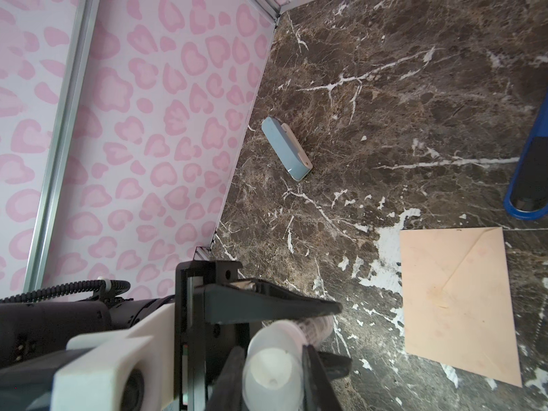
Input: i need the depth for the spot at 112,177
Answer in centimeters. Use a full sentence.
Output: The spot at 112,177 appears at a camera distance of 57.0 cm.
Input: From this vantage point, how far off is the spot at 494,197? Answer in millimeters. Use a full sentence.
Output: The z-distance from the camera to the spot at 494,197 is 288 mm.
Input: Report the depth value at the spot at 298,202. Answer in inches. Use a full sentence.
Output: Looking through the camera, the spot at 298,202 is about 19.7 in away.
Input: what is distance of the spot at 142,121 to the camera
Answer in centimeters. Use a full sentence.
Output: The distance from the camera to the spot at 142,121 is 57.5 cm.
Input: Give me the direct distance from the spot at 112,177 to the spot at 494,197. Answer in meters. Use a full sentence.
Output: As the crow flies, the spot at 112,177 to the spot at 494,197 is 0.734 m.
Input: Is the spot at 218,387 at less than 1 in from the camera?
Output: nope
